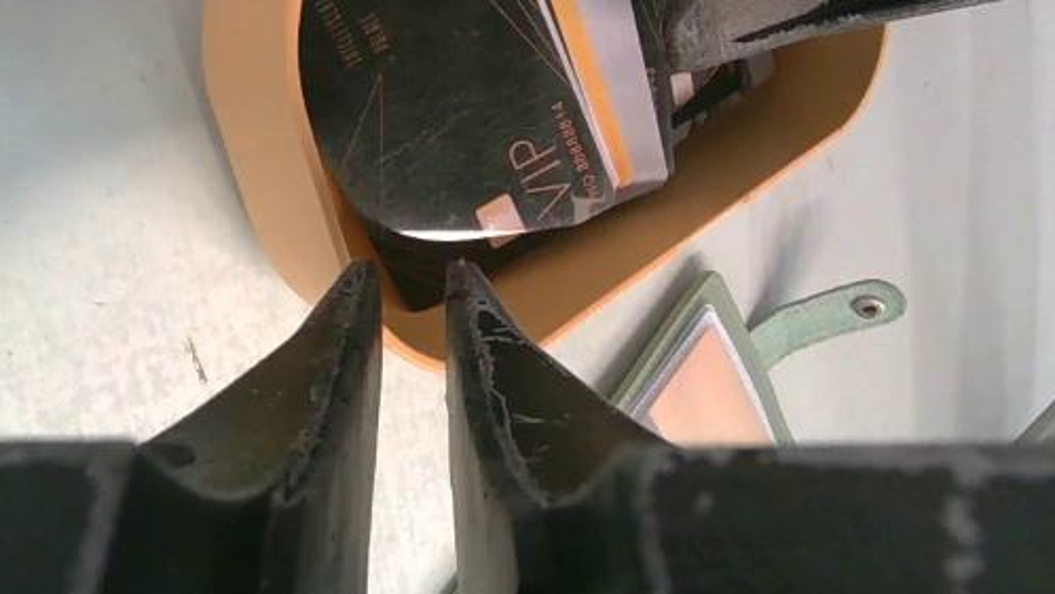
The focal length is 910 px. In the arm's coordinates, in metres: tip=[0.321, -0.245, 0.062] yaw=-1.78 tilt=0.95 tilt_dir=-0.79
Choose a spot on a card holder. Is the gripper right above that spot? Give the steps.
Card holder: pixel (755, 142)
Spot straight below the gripper: (288, 241)
Offset right in the picture ~ 0.131 m
Offset up in the picture ~ 0.014 m
Picture right, in the arm's axes = (cos(yaw), sin(yaw)) = (cos(-1.78), sin(-1.78)) = (-0.208, -0.978)
Picture up, in the arm's axes = (-sin(yaw), cos(yaw)) = (0.978, -0.208)
Move = offset right * picture right + offset up * picture up = 0.131 * (-0.208, -0.978) + 0.014 * (0.978, -0.208) = (-0.014, -0.131) m
Goal = tip + move = (0.321, -0.245) + (-0.014, -0.131) = (0.307, -0.376) m
Length of the move = sqrt((-0.014)**2 + (-0.131)**2) = 0.132 m
Lined up (within 0.02 m)? 0.132 >= 0.02, so no
